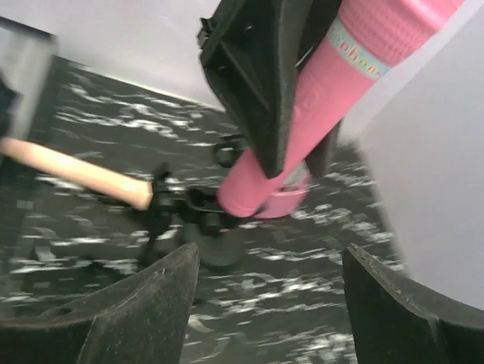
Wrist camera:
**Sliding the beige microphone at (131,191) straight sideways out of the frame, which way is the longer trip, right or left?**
right

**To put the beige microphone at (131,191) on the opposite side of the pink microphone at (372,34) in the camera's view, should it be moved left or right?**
right

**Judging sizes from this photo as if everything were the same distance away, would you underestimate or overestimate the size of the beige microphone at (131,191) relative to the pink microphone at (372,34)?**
underestimate

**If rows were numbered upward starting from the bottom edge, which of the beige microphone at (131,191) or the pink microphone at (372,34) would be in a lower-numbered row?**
the beige microphone

